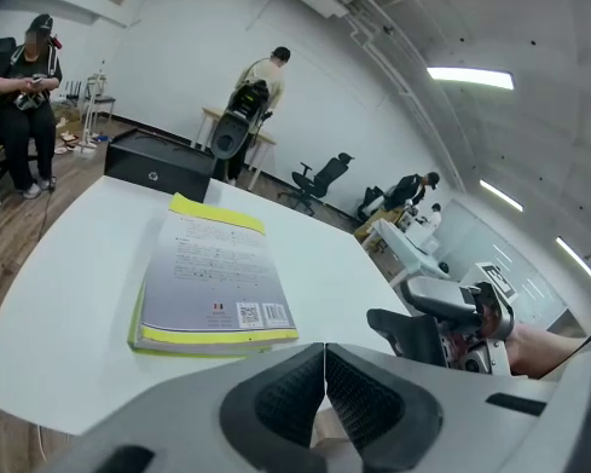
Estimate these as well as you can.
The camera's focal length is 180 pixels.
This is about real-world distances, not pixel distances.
Any idea how far pixel (470, 189) is from pixel (349, 150)? 4.04 meters
Any idea how far pixel (343, 380) is from pixel (254, 153)? 3.52 meters
Any idea how far pixel (383, 171) is from pixel (353, 171)? 0.78 meters
